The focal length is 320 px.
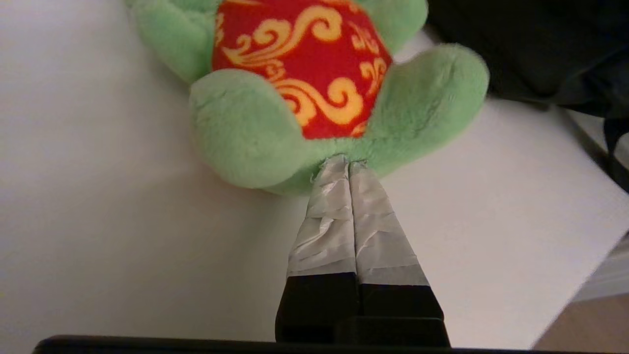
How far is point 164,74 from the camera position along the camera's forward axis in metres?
0.176

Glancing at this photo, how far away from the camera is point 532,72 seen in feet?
0.811

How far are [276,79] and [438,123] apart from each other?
2.59 inches

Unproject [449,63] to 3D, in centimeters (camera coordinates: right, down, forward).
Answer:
(5.1, -4.5, 12.1)

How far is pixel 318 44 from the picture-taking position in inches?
4.95

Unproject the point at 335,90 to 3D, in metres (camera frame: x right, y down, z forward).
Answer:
(0.008, -0.036, 0.127)

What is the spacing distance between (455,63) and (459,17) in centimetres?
19.2

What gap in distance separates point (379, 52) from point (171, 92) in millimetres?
110

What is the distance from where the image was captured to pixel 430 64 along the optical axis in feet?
0.409

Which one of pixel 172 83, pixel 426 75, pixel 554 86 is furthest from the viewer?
pixel 554 86

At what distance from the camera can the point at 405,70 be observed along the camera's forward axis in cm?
13.3

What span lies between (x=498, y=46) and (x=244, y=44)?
229 mm

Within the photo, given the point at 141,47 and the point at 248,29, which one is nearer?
the point at 248,29

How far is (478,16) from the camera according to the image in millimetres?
266

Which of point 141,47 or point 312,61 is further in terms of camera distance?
point 141,47

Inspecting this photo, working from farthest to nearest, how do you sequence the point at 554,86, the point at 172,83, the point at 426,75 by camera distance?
the point at 554,86 → the point at 172,83 → the point at 426,75

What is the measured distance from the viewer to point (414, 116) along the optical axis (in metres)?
0.128

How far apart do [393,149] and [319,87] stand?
41mm

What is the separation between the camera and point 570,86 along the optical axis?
0.241m

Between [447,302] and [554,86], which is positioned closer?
[447,302]

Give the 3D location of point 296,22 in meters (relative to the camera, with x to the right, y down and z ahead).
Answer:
(-0.007, -0.062, 0.126)

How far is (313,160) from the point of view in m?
0.130
